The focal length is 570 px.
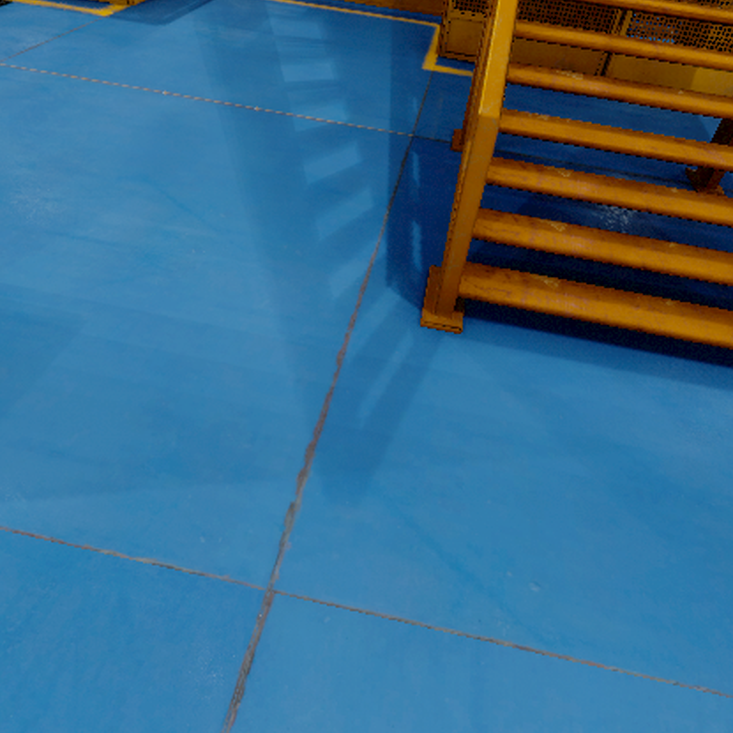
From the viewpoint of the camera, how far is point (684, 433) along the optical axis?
9.08ft

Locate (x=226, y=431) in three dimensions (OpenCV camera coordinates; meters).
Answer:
(-0.61, 0.27, 2.55)

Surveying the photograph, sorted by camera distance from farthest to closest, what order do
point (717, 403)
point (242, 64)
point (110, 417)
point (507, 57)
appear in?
point (242, 64) > point (717, 403) > point (110, 417) > point (507, 57)

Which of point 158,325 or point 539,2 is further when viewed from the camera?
point 539,2

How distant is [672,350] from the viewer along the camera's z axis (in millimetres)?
3168

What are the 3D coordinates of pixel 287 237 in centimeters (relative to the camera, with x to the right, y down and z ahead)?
(-51, -85, 358)

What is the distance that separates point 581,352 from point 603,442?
1.96 ft

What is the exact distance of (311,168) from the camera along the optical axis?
13.9 feet

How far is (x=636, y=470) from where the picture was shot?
2596mm

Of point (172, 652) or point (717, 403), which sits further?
point (717, 403)

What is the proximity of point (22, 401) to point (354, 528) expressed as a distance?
1559mm

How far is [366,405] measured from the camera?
107 inches

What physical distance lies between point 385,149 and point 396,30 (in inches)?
145

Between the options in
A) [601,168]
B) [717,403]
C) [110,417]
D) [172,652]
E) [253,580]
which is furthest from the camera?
[601,168]

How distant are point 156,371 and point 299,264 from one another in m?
1.10

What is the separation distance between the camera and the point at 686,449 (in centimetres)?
270

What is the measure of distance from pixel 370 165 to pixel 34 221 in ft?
7.82

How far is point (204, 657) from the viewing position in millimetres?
1968

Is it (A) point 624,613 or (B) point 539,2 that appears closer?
(A) point 624,613

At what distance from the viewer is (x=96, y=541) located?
2186 millimetres

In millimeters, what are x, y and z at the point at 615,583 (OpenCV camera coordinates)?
(942, 801, 2243)

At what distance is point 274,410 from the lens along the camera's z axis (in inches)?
104

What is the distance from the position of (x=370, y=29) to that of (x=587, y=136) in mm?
5126
